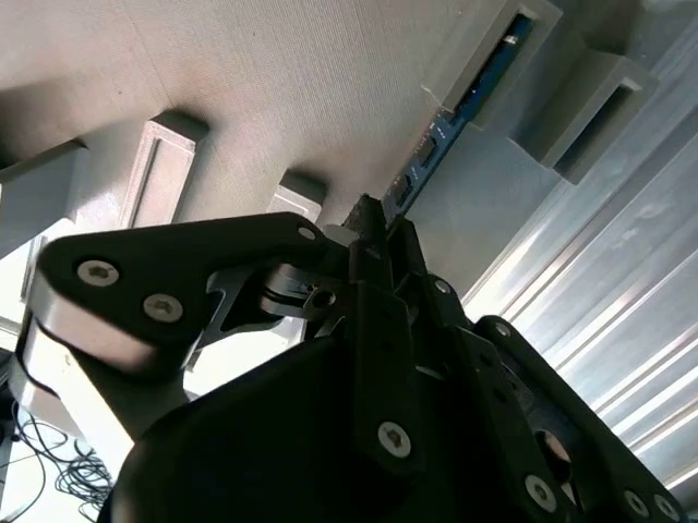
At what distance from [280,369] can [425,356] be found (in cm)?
3.8

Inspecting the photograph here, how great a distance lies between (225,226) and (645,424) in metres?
0.25

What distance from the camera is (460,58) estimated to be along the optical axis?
4.96 inches

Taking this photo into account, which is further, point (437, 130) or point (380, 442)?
point (437, 130)

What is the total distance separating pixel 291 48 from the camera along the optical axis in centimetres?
13.8

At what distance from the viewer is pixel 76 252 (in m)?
0.08

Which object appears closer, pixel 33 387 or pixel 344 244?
pixel 33 387

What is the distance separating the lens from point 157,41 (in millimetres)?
139

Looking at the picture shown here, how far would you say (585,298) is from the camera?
0.19m

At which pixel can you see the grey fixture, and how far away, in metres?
(163, 172), 0.152 metres

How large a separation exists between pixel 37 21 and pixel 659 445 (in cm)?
34.5

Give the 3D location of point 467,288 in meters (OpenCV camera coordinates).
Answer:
(0.051, 0.013, 0.185)

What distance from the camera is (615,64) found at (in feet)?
0.39

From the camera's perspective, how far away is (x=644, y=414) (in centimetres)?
22.9

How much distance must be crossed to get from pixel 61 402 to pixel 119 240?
32mm

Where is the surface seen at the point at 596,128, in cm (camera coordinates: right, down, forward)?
(7.3, -3.8, 12.7)

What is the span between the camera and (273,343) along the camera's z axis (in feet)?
0.69

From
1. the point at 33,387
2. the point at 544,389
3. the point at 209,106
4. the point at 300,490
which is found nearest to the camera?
the point at 300,490
